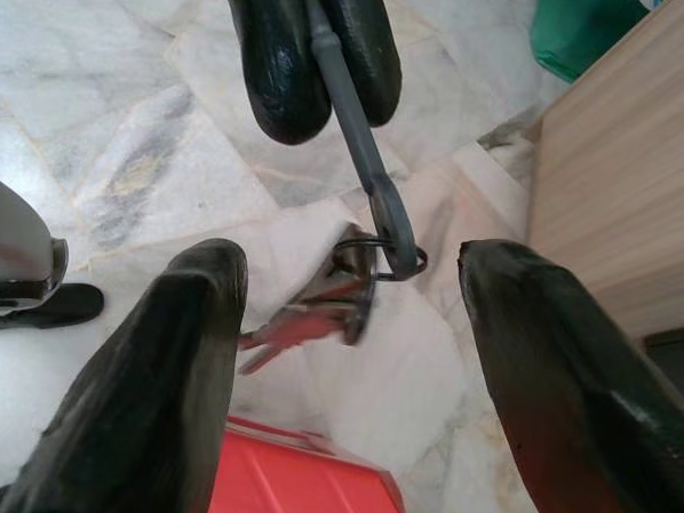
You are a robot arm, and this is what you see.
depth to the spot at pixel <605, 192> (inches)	33
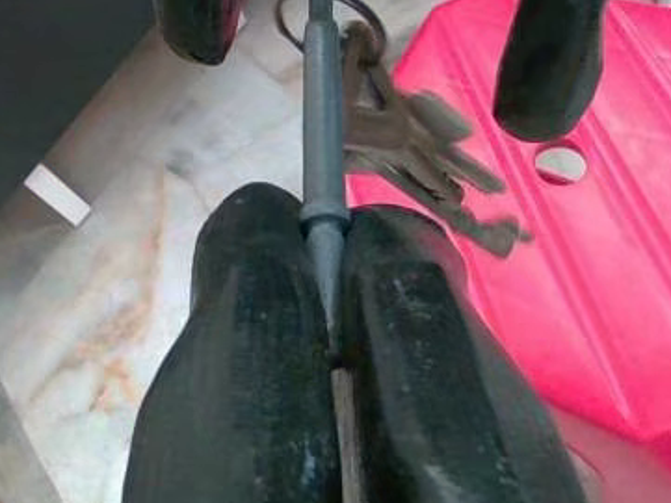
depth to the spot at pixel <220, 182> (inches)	43
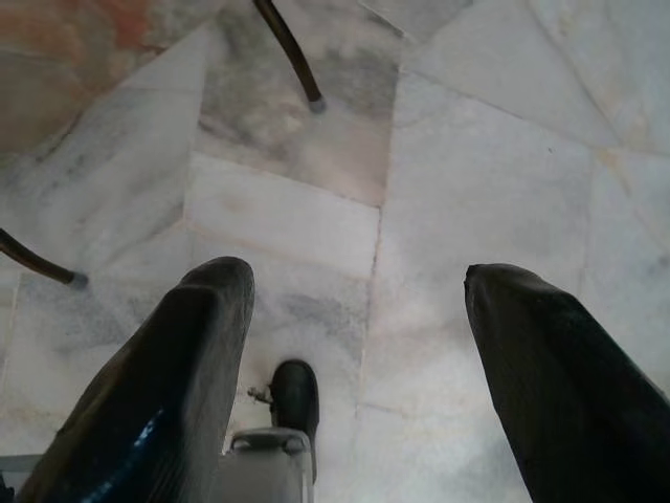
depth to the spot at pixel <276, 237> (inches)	26
